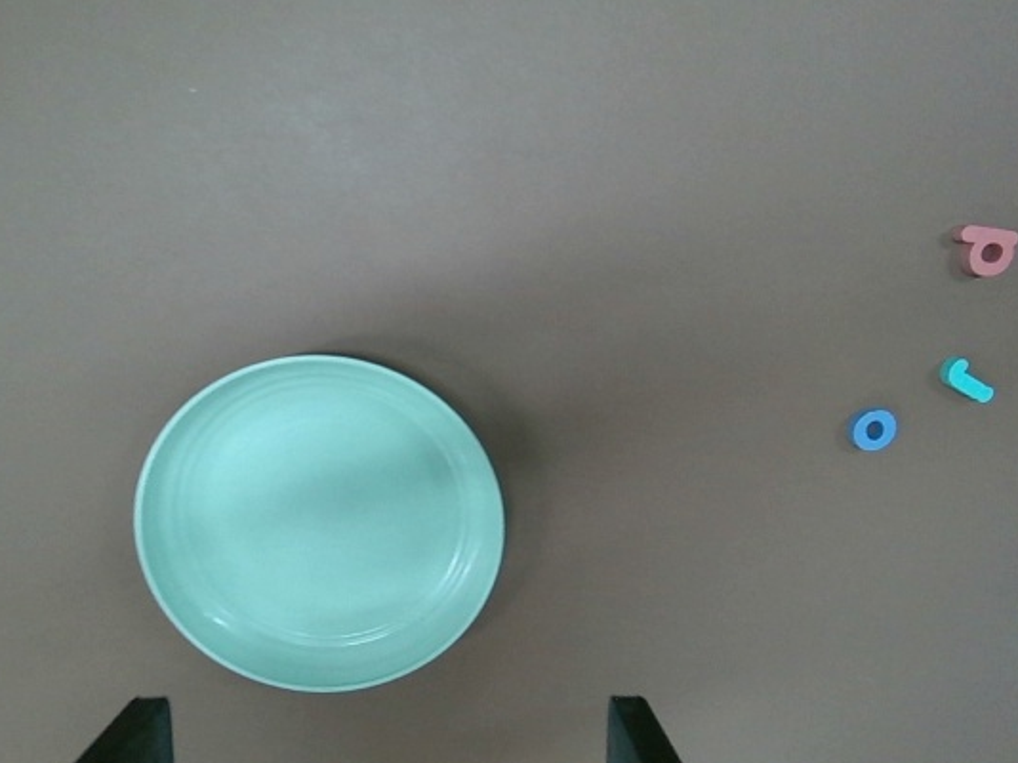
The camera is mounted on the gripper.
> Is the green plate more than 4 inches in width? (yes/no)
yes
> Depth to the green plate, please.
Roughly 16.5 inches.
